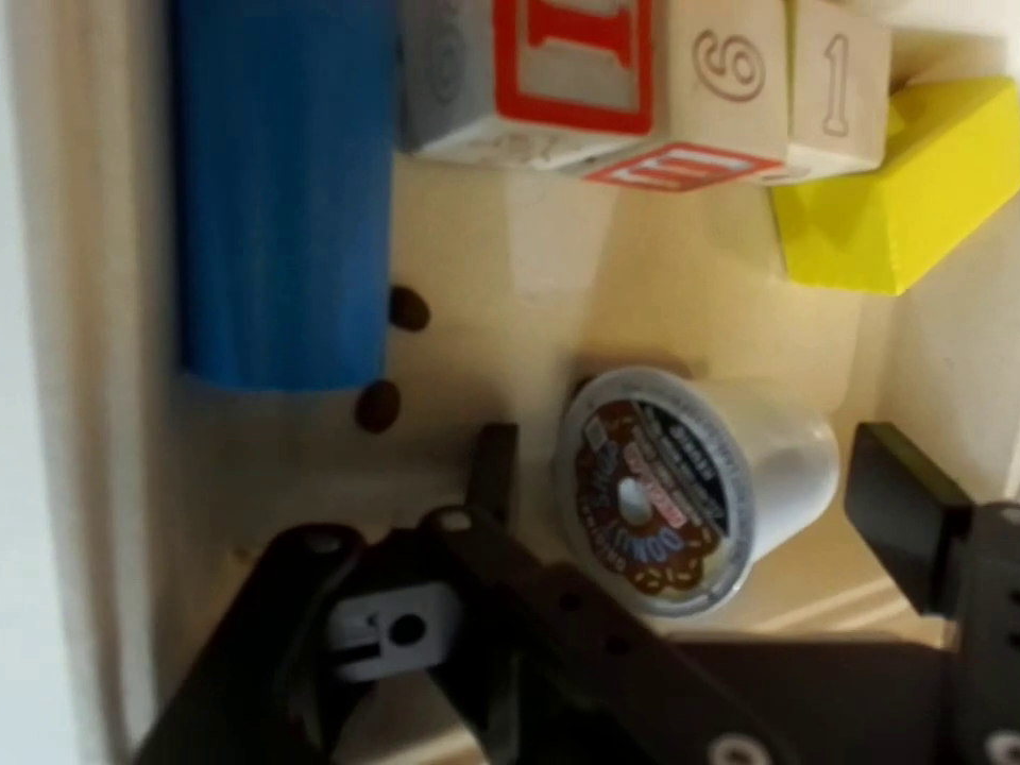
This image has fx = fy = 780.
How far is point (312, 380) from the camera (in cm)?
11.4
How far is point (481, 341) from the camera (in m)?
0.156
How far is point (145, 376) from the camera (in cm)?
9.5
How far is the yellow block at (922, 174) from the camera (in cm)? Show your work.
True span ≈ 6.9 cm
Endpoints: (791, 278), (1017, 100)
Span in pixels = √((1017 - 791)² + (278 - 100)²) = 288 px
Distance from the camera = focal length × true span / span in pixels = 780 × 6.9 / 288 = 18.7 cm
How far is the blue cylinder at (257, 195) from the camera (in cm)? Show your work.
True span ≈ 3.0 cm
Endpoints: (177, 195), (390, 195)
Span in pixels = 390 - 177 = 213 px
Distance from the camera = focal length × true span / span in pixels = 780 × 3.0 / 213 = 11.0 cm
